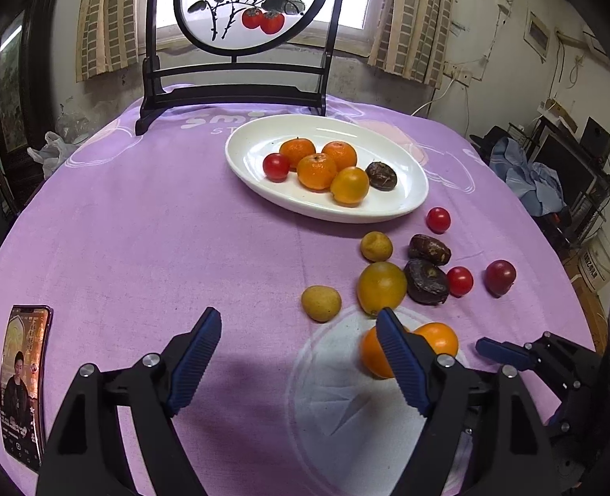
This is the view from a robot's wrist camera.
Depth check: which is nearer the camera, the spot at x=271, y=137 or the spot at x=480, y=94?
(A) the spot at x=271, y=137
(B) the spot at x=480, y=94
A
the depth at the spot at x=235, y=436?
(A) 10.9 centimeters
(B) 18.9 centimeters
A
which one is more distant the spot at x=417, y=304 or the spot at x=440, y=80
(A) the spot at x=440, y=80
(B) the spot at x=417, y=304
A
What depth would a depth sensor at the camera report for the spot at x=292, y=422?
(A) 12.2 centimeters
(B) 20.9 centimeters
A
